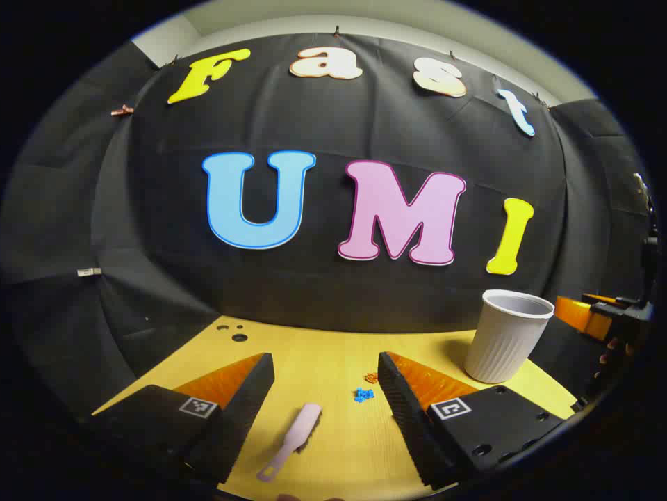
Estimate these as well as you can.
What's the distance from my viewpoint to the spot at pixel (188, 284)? 62.7cm or so.
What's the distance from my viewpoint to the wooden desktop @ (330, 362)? 54.0cm or so.
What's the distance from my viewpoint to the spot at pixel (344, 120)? 53.3cm or so.
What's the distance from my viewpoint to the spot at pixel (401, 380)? 10.2cm or so.
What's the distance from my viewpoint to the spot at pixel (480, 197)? 58.2cm or so.
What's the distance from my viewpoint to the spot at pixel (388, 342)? 66.7cm or so.
